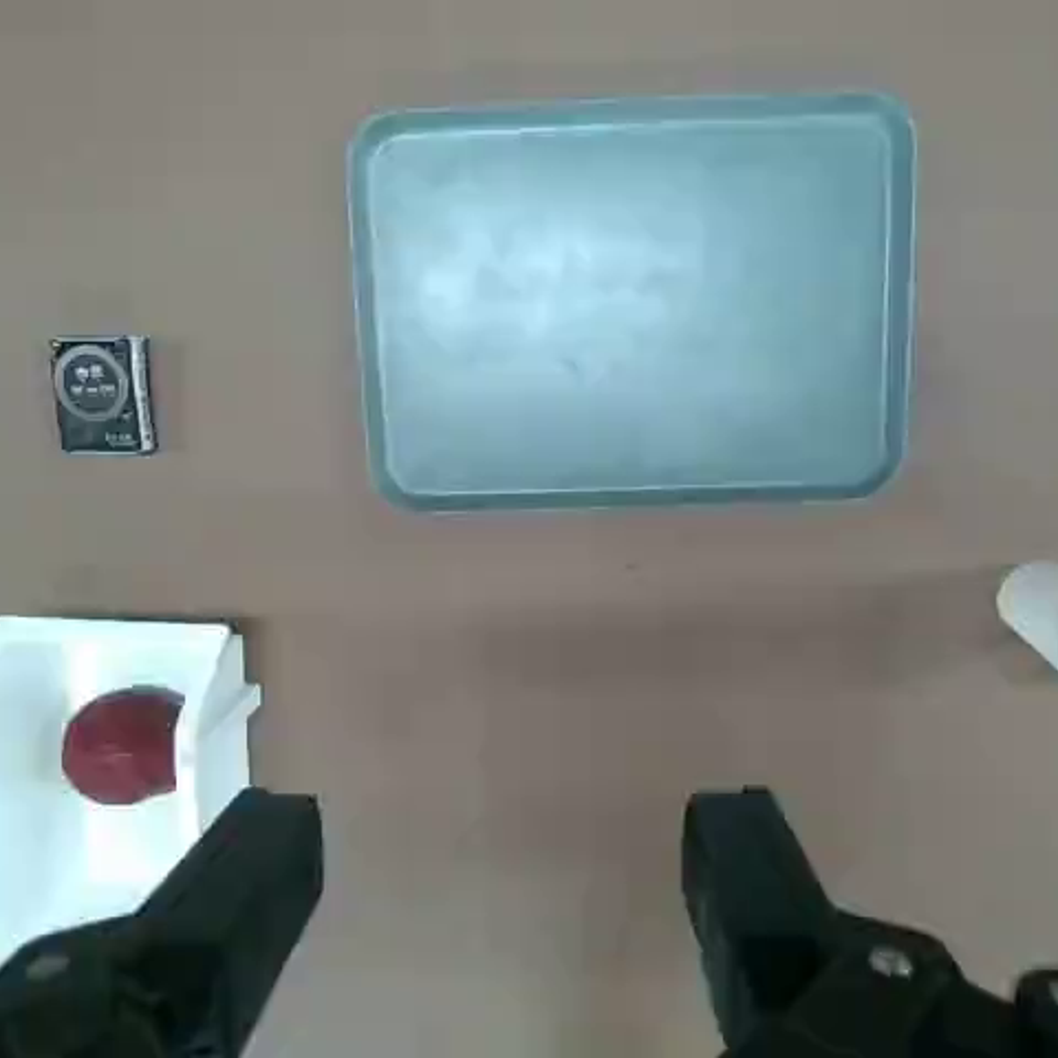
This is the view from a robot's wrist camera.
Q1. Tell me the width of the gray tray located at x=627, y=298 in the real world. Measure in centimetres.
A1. 25.2

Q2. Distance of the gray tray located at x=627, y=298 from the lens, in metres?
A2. 0.545

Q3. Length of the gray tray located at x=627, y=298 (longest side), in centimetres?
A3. 35.4

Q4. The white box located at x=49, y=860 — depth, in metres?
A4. 0.598

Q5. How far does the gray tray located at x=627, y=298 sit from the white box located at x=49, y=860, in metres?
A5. 0.559

